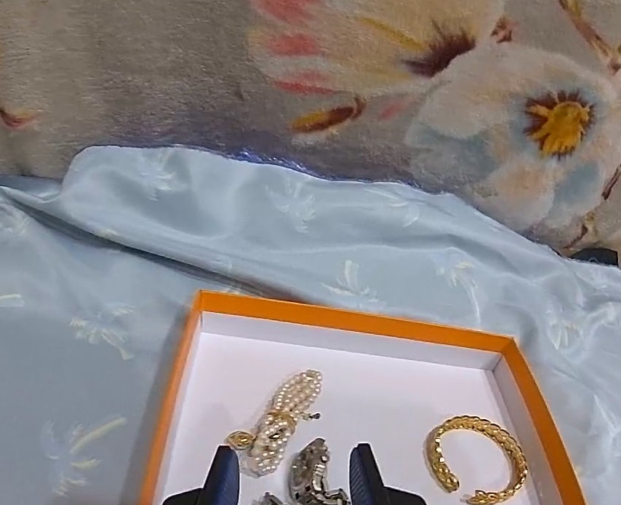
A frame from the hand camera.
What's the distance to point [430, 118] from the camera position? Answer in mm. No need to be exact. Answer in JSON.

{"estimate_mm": 349}

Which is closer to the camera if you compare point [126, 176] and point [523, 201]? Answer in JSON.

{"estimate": "point [126, 176]"}

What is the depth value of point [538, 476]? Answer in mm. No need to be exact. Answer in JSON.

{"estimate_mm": 207}

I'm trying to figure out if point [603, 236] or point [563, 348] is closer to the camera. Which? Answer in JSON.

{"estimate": "point [563, 348]"}

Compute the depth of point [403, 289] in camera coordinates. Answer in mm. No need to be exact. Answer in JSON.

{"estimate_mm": 306}

